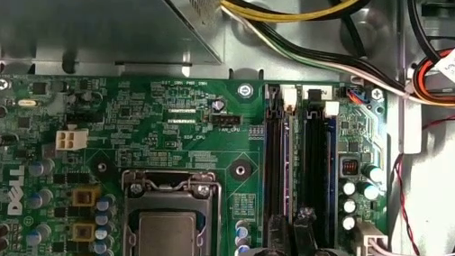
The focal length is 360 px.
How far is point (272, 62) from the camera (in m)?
0.208
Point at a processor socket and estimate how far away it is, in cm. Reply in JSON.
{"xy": [165, 240], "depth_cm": 18.6}
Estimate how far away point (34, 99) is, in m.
0.194
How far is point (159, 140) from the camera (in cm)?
19.5
